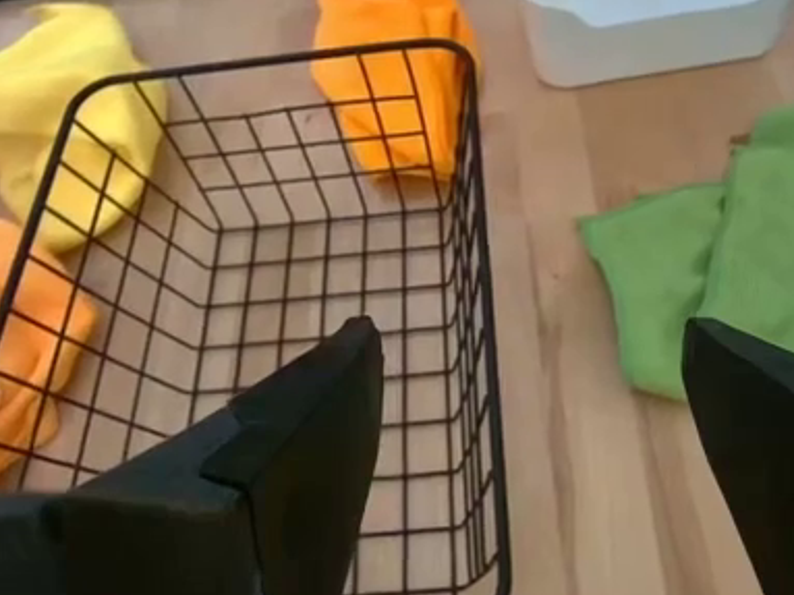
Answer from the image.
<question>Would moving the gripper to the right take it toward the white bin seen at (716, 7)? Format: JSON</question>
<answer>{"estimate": true}</answer>
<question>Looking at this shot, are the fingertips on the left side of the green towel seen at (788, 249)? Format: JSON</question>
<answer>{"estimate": true}</answer>
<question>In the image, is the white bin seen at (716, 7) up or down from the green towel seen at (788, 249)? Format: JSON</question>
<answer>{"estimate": "up"}</answer>
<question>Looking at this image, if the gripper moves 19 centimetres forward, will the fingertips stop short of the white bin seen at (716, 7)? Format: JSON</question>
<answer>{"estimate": true}</answer>
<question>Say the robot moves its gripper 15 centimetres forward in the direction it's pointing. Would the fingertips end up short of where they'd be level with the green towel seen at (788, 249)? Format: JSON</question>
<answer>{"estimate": true}</answer>
